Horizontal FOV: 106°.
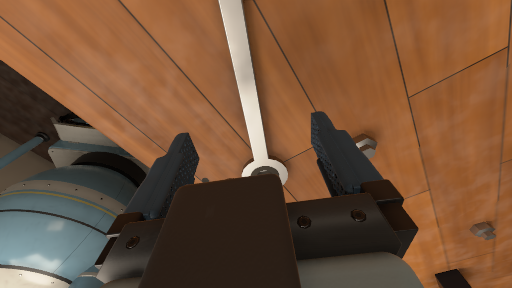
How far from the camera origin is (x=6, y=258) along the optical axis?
0.581 meters

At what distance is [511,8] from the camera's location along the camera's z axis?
0.188m

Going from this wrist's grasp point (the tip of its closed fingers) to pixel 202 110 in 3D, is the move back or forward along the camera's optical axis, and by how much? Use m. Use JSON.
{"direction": "forward", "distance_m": 0.082}

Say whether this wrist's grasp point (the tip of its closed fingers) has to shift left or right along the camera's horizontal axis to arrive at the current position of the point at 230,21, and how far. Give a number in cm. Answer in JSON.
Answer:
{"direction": "left", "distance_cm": 2.0}

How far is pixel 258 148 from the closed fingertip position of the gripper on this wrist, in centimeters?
10.6

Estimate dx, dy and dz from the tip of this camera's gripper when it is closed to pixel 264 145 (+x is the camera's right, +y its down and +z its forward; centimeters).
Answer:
(1.5, 0.8, 10.3)

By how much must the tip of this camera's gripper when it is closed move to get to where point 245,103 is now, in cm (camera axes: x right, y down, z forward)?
(-0.8, -4.1, 6.8)

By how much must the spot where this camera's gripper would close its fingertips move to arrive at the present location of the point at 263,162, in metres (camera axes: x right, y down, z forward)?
(0.014, 0.032, 0.120)

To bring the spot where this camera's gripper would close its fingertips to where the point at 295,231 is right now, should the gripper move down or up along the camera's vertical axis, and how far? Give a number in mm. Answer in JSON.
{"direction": "down", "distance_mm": 34}

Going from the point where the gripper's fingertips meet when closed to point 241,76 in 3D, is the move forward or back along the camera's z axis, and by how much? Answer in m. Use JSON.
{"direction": "forward", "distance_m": 0.050}

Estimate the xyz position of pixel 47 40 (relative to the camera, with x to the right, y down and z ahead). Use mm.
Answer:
(-206, -102, 193)

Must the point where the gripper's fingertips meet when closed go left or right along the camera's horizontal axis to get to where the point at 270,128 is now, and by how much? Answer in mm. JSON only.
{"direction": "right", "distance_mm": 23}

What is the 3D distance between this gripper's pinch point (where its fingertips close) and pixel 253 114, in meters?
0.082

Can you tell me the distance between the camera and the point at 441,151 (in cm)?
28.8

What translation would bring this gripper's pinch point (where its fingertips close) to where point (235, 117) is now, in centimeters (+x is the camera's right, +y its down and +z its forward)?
(-2.2, -2.8, 8.9)

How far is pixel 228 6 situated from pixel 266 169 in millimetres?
199

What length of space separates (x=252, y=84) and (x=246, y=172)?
0.430ft

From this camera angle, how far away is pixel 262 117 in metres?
0.239

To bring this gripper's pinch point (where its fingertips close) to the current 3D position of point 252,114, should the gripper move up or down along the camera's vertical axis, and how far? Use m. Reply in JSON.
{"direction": "up", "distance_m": 0.030}
